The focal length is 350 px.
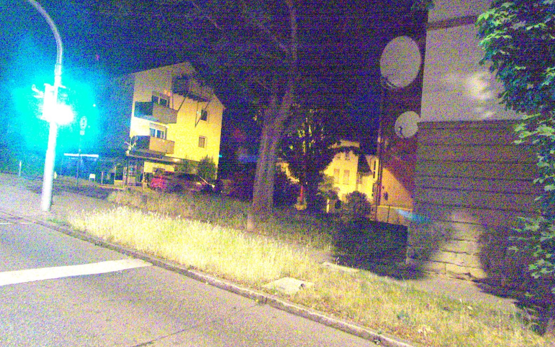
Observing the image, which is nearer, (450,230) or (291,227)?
(450,230)

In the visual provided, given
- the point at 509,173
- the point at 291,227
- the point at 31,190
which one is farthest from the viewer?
the point at 31,190

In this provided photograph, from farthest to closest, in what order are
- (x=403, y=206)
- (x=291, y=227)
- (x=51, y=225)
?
(x=403, y=206), (x=291, y=227), (x=51, y=225)

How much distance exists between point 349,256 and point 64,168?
3488 cm

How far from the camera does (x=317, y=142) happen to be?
924 inches

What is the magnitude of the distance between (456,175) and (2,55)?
2757 centimetres

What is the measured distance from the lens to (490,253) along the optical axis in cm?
635

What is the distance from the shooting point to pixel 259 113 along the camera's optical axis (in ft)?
75.1

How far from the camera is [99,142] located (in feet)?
105

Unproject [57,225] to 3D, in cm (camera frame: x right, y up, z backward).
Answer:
(-466, -106, -763)

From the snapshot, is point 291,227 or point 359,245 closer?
point 359,245

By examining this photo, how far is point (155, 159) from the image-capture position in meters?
31.5

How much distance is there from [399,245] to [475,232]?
389cm

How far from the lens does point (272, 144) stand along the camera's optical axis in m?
12.1

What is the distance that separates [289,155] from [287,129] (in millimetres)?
9647

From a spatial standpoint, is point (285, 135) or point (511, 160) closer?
point (511, 160)

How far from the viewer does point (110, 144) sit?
31067 mm

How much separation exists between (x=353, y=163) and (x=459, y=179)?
36.0m

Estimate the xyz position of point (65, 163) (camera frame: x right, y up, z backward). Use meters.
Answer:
(-20.41, 0.95, -34.90)

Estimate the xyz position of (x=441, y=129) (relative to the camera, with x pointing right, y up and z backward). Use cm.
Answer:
(331, 85, -707)

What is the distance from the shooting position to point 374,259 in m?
7.74

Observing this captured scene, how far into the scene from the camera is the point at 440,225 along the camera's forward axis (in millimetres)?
6879

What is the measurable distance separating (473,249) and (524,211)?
1.08m
